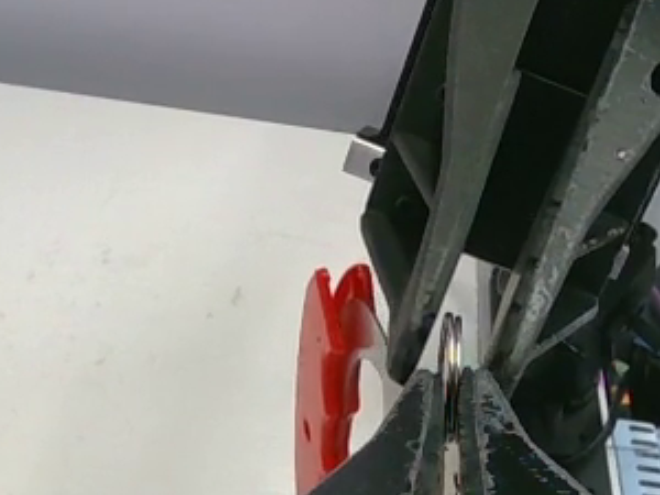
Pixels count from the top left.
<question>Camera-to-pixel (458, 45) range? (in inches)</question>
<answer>Looks like 7.0 inches.</answer>
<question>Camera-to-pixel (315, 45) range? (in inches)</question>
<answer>Looks like 29.5 inches.</answer>
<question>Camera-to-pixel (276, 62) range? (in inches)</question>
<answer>Looks like 30.1 inches.</answer>
